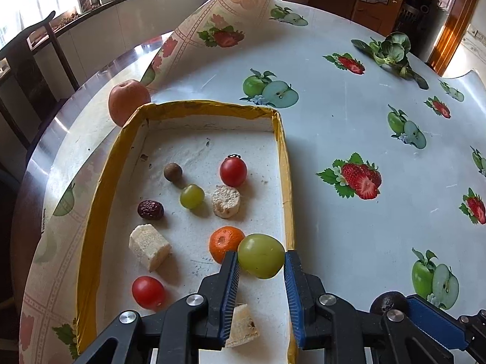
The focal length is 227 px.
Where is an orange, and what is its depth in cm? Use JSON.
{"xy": [225, 243], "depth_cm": 18.9}
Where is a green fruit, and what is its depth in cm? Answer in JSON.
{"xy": [261, 255], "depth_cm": 11.3}
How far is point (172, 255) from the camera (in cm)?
20.8
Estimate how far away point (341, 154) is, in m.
0.295
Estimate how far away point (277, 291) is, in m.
0.200
